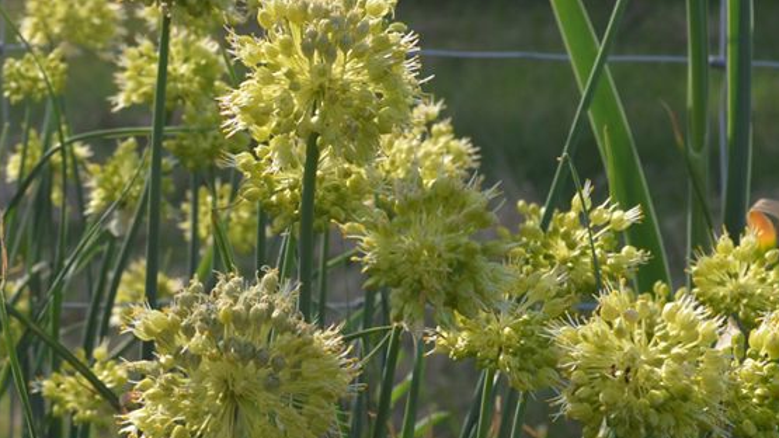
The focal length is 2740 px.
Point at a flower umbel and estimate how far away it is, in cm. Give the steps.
Pixel: (235, 382)
Opposite edges: (122, 423), (344, 346)
Span in pixels = sqrt((344 - 122)^2 + (423 - 346)^2) = 235 px
Physical span ≈ 4.7 cm
Distance from the camera = focal length * physical span / span in pixels = 2740 * 4.7 / 235 = 54.8 cm
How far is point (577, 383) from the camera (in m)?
0.598
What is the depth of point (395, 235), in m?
0.597
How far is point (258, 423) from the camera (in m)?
0.545
